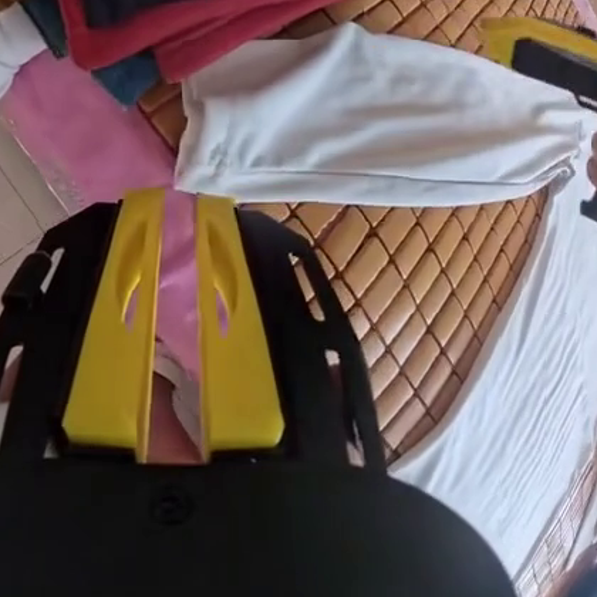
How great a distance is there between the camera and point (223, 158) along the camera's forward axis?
0.624 ft

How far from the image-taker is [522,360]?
37.4 cm

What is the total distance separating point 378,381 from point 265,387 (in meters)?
0.209

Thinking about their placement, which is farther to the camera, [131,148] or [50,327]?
[131,148]

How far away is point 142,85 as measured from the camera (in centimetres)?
15.6

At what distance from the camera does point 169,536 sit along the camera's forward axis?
5.0 cm

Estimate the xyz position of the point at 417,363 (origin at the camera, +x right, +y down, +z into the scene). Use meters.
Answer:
(0.085, 0.048, 0.288)

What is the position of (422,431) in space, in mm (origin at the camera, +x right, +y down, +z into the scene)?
(95, 101, 300)

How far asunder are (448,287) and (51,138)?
28.9cm

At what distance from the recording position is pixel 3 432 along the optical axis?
0.055 metres

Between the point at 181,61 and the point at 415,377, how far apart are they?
9.90 inches

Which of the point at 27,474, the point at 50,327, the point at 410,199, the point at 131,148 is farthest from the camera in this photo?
the point at 410,199

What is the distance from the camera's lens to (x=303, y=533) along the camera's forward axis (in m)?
0.055

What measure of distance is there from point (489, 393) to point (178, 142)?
32.1cm

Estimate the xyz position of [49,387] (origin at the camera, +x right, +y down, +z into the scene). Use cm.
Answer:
(-4.3, 1.8, 6.2)

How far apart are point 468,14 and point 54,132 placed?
1.289ft

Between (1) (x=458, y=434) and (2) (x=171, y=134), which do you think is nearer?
(2) (x=171, y=134)

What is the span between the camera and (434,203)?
276mm

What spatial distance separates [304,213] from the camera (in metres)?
0.228

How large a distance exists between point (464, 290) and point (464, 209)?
6.2 centimetres

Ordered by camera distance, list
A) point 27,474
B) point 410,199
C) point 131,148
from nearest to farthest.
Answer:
point 27,474 → point 131,148 → point 410,199

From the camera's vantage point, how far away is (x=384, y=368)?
273 mm

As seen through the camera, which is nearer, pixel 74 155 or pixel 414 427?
pixel 74 155
